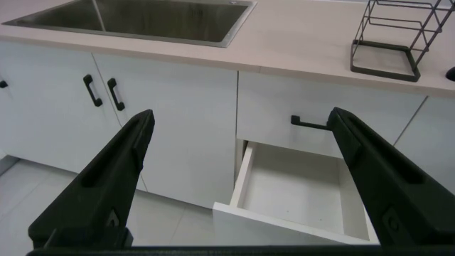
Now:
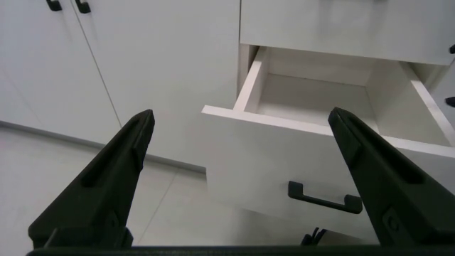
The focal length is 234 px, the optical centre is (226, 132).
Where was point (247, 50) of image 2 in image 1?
[242, 142]
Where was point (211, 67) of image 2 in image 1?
[215, 149]
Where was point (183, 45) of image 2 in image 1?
[195, 135]
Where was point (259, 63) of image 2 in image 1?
[250, 150]
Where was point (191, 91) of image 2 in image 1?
[200, 161]
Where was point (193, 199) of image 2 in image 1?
[200, 232]
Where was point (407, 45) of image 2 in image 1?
hidden
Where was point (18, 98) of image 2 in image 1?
[56, 151]
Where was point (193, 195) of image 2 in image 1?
[200, 228]
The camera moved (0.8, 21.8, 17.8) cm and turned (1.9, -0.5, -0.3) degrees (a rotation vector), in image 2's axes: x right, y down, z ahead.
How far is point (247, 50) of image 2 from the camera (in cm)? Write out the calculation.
Match in image 1: (242, 142)
Lens distortion: small
Without the rotation = (242, 142) rotated by (-1.9, 0.5, 0.3) degrees = (244, 150)
Disparity in y = 150 − 50 = 100 px
Pixels from centre = 150 − 132 = 18 px
Depth = (focal length × move down − pixels from centre × move ahead) ÷ disparity = (234 × 21.8 − 18 × 17.8) ÷ 100 = (5101.2 − 320.4) ÷ 100 = 4780.8 ÷ 100 = 47.8 cm
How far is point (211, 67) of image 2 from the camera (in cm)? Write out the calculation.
Match in image 1: (215, 149)
Lens distortion: small
Without the rotation = (215, 149) rotated by (-1.9, 0.5, 0.3) degrees = (217, 157)
Disparity in y = 157 − 67 = 90 px
Pixels from centre = 157 − 132 = 25 px
Depth = (focal length × move down − pixels from centre × move ahead) ÷ disparity = (234 × 21.8 − 25 × 17.8) ÷ 90 = (5101.2 − 445) ÷ 90 = 4656.2 ÷ 90 = 51.7 cm
